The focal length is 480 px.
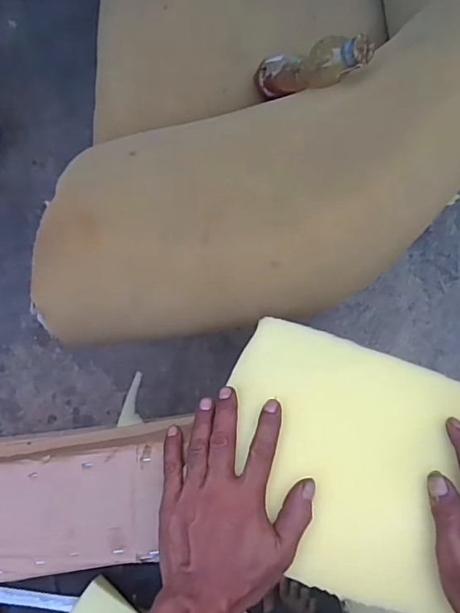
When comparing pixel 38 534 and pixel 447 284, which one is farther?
pixel 447 284

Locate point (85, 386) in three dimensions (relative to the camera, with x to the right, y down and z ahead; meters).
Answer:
(-0.348, 0.193, 1.164)

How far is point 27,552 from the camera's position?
1.459 ft

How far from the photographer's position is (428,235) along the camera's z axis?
3.956 feet

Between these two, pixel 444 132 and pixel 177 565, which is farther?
pixel 444 132

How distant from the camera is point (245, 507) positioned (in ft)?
1.262

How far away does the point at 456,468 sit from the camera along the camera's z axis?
0.405 m

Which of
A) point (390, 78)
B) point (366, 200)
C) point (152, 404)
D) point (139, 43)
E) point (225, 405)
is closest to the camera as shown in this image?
point (225, 405)

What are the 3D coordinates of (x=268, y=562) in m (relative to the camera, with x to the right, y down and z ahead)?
(0.030, 0.198, 0.370)

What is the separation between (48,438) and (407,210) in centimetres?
83.2

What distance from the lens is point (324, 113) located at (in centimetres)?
65.7

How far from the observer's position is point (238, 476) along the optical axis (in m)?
0.396

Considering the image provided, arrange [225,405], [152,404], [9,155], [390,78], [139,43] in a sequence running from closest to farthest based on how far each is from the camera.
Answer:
[225,405] < [390,78] < [139,43] < [152,404] < [9,155]

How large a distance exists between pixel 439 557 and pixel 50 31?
5.067ft

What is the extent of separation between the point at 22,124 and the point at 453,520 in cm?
136.8

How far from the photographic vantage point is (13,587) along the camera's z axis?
0.962 metres

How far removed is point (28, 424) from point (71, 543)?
2.709 feet

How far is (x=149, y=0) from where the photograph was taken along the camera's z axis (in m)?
0.803

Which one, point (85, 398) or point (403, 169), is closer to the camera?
point (403, 169)

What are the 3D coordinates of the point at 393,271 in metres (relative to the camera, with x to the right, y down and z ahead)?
(0.406, -0.088, 1.196)

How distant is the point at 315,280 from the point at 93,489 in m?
0.323

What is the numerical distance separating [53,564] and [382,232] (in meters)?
0.488

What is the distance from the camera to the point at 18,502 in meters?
0.454
